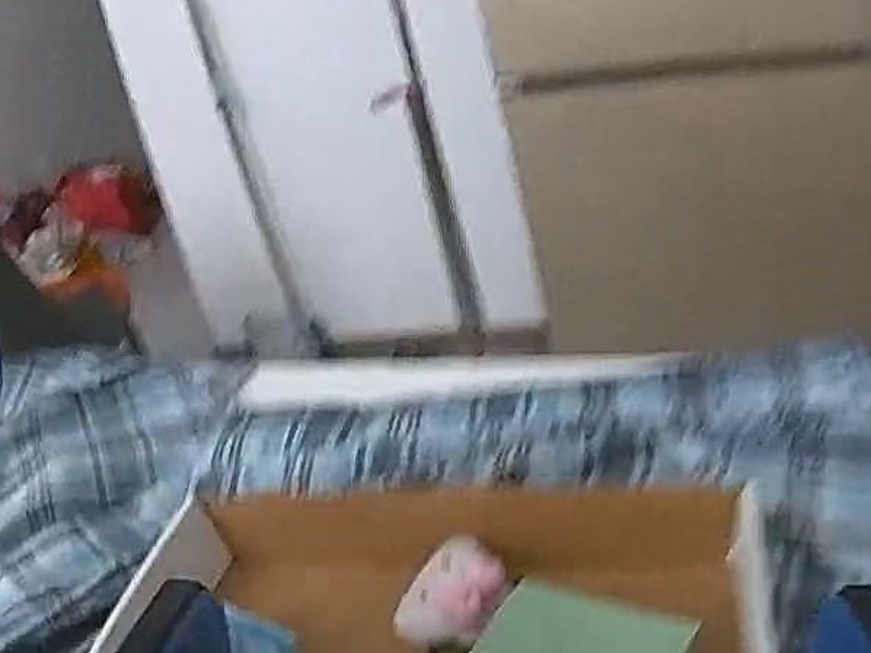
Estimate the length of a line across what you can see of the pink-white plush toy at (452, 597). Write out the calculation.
True size ≈ 4.8 cm
Opposite edges: (416, 647), (489, 547)
Size in pixels = √((489 - 416)² + (647 - 547)²) = 124 px
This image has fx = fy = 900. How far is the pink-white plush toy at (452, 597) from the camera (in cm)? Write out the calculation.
Distance from the camera = focal length × true size / size in pixels = 900 × 4.8 / 124 = 34.8 cm
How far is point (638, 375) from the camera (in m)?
0.471
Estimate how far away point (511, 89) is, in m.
1.084
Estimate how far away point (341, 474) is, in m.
0.432
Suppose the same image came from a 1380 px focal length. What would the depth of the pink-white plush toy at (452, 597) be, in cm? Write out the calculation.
Distance from the camera = focal length × true size / size in pixels = 1380 × 4.8 / 124 = 53.4 cm
